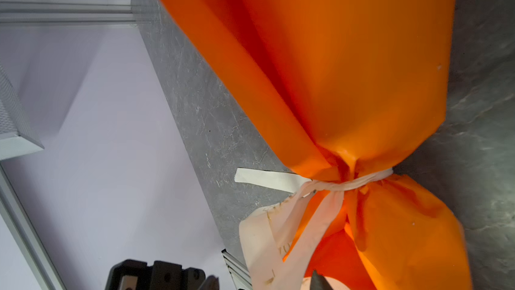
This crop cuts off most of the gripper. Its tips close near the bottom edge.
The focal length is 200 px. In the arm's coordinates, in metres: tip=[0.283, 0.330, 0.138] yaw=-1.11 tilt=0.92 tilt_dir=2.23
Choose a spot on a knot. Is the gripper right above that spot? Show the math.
Knot: at (333, 186)
Where the gripper would land: (342, 218)
Error right in the image ≈ -0.012 m
Error up in the image ≈ 0.014 m
Image right, in the arm's axes = (cos(yaw), sin(yaw)) = (cos(-1.11), sin(-1.11)) = (0.445, -0.896)
Image up, in the arm's axes = (-sin(yaw), cos(yaw)) = (0.896, 0.445)
Move = error right × image right + error up × image up = -0.012 × (0.445, -0.896) + 0.014 × (0.896, 0.445) = (0.007, 0.017) m
Goal = tip + move = (0.283, 0.330) + (0.007, 0.017) = (0.290, 0.347) m
Length of the move = √(0.007² + 0.017²) = 0.018 m
Lined up (within 0.02 m)? 0.018 < 0.02, so yes
